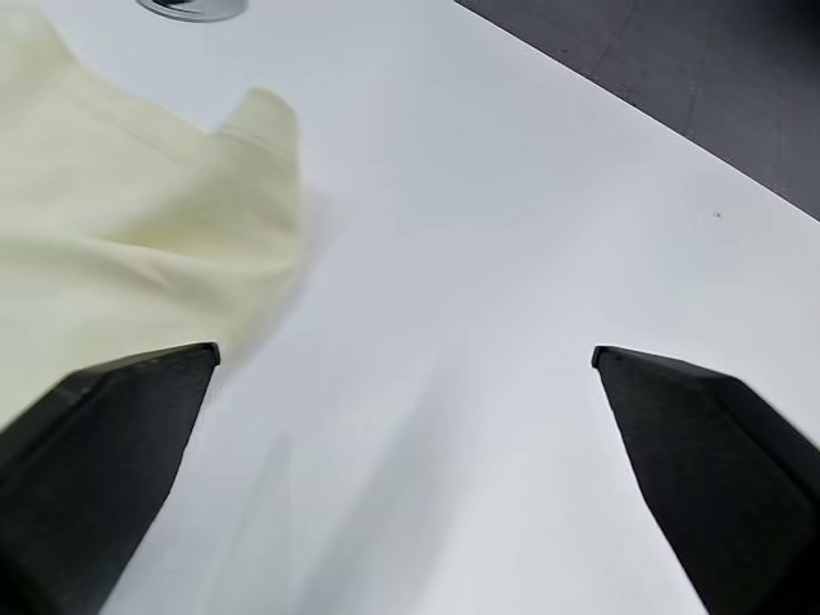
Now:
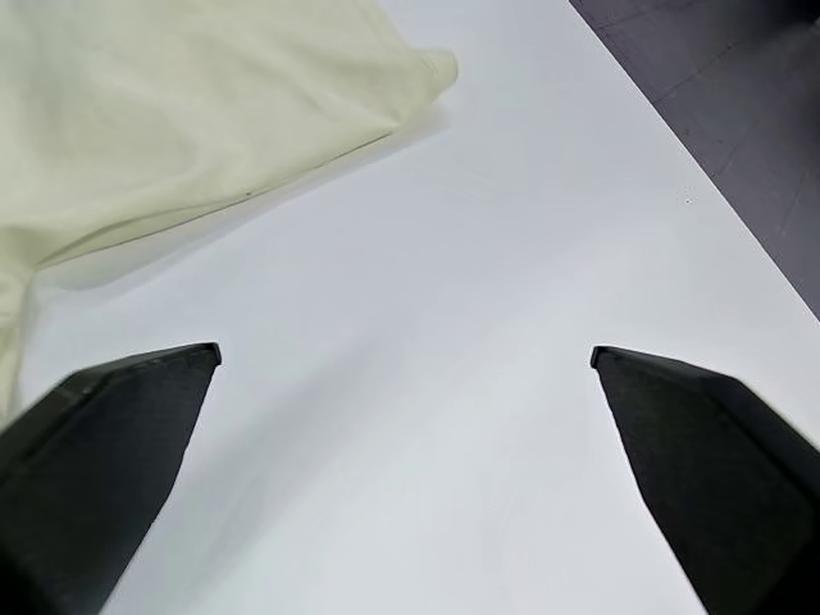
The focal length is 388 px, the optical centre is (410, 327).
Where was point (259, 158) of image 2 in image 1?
hidden
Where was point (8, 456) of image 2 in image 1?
on the gripper
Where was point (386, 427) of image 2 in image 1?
out of view
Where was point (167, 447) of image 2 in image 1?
on the gripper
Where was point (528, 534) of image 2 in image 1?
out of view
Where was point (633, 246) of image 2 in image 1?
[672, 331]
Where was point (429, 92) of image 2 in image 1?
[296, 238]
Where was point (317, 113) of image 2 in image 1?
hidden
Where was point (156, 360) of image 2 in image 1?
on the gripper
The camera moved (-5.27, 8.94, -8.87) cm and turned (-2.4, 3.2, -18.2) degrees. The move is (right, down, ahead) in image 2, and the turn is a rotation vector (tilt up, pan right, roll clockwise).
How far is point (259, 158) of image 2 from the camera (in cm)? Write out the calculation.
Same point in image 1: hidden, so can't triangulate
Depth ≈ 18.5 cm
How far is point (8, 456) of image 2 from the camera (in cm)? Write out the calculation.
Same point in image 1: it moves with the camera, so can't triangulate
Depth ≈ 4.8 cm
